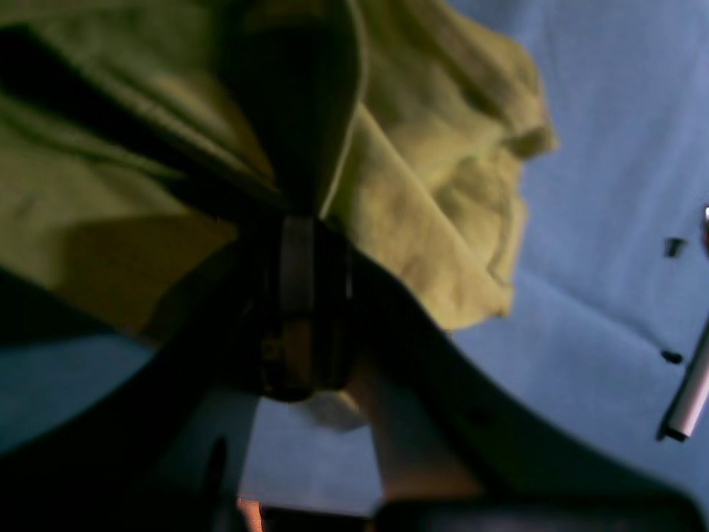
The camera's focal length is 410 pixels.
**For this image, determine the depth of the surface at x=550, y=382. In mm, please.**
roughly 284 mm

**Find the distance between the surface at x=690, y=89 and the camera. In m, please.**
roughly 0.301 m

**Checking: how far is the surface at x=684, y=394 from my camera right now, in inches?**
roughly 14.6 in

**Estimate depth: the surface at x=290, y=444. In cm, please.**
roughly 19.2 cm

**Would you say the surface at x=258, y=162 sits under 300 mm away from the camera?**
yes

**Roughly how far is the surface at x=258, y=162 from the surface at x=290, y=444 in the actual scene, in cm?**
roughly 13.4 cm

